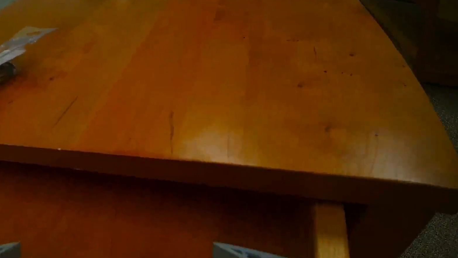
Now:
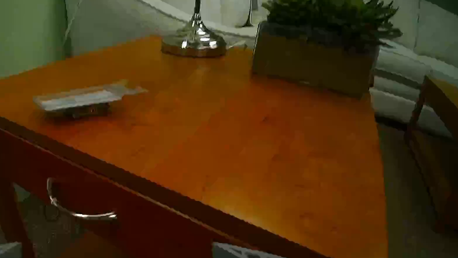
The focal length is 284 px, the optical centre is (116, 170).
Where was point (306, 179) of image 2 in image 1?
[305, 72]
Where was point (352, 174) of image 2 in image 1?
[355, 48]
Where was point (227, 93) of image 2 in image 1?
[160, 2]
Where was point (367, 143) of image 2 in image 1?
[349, 8]
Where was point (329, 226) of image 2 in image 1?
[366, 131]
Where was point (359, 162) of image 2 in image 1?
[354, 31]
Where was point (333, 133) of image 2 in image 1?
[305, 7]
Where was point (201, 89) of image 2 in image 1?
[126, 8]
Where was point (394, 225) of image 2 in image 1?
hidden
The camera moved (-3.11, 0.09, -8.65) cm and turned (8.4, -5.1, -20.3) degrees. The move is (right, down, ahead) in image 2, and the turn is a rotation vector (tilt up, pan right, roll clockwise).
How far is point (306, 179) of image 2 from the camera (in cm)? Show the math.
In image 1: (305, 72)
Lens distortion: too large to triangulate
Estimated depth ≈ 24.1 cm
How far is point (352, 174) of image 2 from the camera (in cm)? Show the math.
In image 1: (355, 48)
Lens distortion: too large to triangulate
Estimated depth ≈ 24.6 cm
